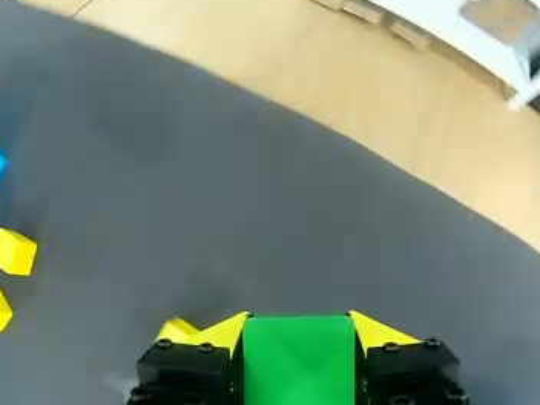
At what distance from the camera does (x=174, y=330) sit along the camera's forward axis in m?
0.19

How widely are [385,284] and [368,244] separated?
0.109 ft

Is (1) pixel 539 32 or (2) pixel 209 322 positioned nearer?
(2) pixel 209 322

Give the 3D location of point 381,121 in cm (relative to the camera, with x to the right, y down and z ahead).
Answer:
(38.4, -28.4, 106.5)

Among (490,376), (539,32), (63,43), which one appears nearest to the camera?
(490,376)

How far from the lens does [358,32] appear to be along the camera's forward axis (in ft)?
3.80

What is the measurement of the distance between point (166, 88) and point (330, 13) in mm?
1197

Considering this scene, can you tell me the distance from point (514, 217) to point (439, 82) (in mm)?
620

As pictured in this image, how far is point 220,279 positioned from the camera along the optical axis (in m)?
0.23

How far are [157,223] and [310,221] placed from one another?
117mm

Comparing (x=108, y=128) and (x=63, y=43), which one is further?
(x=63, y=43)

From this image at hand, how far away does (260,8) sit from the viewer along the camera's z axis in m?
1.18

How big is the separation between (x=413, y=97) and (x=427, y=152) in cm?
22.8

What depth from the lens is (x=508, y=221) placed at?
0.98 meters

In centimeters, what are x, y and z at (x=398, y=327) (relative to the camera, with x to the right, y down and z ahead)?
(9.4, 9.5, 21.9)

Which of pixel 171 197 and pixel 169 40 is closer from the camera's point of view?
pixel 171 197

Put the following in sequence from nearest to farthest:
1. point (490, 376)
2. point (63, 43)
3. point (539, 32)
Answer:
point (490, 376)
point (63, 43)
point (539, 32)

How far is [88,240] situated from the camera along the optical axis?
0.775 feet

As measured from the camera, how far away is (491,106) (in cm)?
108.8

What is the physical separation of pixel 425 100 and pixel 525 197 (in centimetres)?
57.4

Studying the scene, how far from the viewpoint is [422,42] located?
110.3 centimetres

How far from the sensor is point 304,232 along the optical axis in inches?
9.33

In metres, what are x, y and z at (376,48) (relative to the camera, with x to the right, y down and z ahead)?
(0.409, -0.620, 1.141)
